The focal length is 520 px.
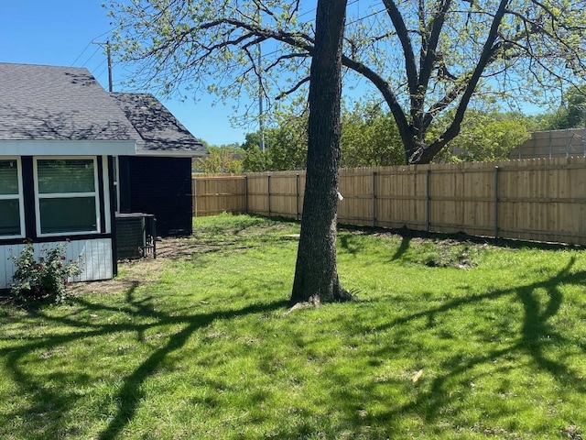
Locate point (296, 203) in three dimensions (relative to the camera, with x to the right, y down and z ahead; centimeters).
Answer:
(12, -60, 1920)

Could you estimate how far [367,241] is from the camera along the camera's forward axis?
42.2 ft

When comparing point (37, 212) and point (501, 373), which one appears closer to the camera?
point (501, 373)

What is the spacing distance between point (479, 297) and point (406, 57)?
33.1ft

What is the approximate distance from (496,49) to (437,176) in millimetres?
3499

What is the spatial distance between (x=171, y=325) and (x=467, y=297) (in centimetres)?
377

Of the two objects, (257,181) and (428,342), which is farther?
(257,181)

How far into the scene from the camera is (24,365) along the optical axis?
4.79 m

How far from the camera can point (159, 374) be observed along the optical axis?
4.45 meters

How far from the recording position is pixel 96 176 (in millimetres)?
8664

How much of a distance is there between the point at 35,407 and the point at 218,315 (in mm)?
2627

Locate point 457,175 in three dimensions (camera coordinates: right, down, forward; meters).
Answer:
(3.98, -1.08, 12.52)

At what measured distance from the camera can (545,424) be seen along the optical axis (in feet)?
10.9

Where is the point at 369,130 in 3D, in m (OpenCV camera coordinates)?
(3.38, -3.95, 22.88)

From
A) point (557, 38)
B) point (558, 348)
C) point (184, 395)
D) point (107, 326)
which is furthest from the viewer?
point (557, 38)

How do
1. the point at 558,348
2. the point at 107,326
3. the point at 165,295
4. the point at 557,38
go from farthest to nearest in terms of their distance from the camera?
the point at 557,38
the point at 165,295
the point at 107,326
the point at 558,348

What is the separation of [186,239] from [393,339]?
402 inches

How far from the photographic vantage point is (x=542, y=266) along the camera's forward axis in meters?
8.38

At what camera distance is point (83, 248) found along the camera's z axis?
8586 mm

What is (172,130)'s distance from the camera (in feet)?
50.0

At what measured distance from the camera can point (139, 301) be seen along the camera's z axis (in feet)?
24.0

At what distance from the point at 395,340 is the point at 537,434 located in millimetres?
1981

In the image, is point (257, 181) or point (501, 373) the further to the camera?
point (257, 181)
